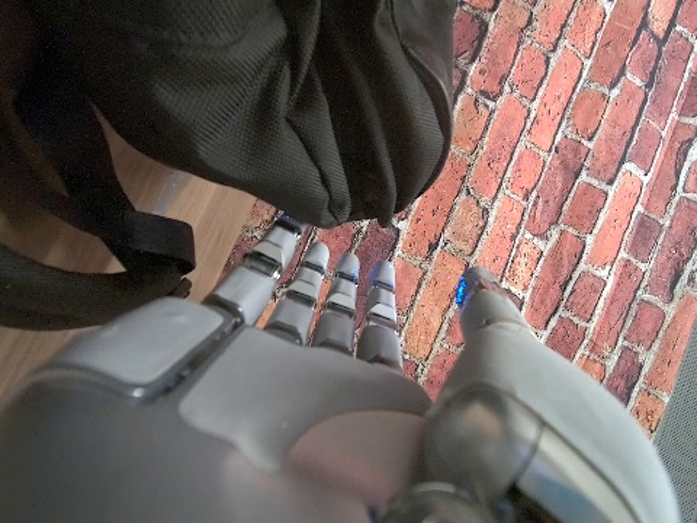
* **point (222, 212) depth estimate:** 438 mm
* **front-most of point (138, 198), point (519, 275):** point (138, 198)
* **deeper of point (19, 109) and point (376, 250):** point (376, 250)
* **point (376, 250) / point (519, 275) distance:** 277 mm
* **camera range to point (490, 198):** 585 mm
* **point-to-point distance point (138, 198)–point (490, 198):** 538 mm
